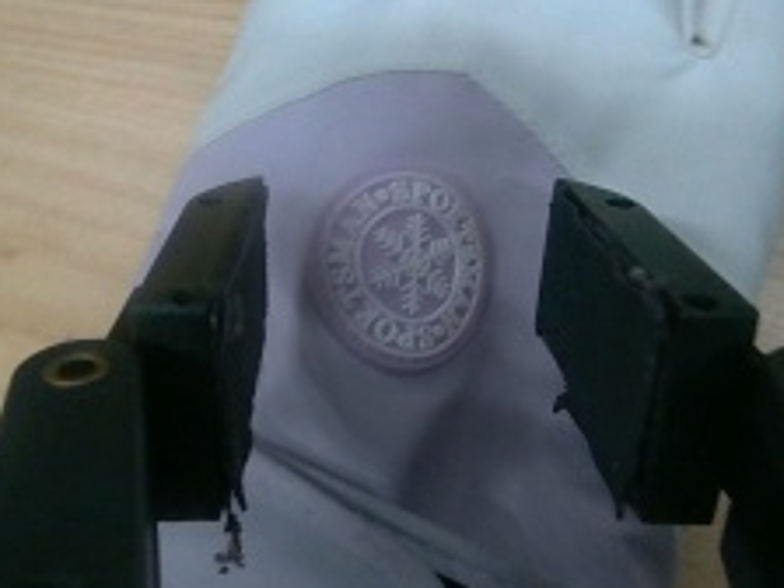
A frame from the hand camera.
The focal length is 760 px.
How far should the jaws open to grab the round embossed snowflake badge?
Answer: 22 mm
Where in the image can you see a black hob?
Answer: I can't answer that: there isn't a black hob in the photo.
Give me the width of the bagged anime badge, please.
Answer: I can't answer that: there isn't a bagged anime badge in the photo.
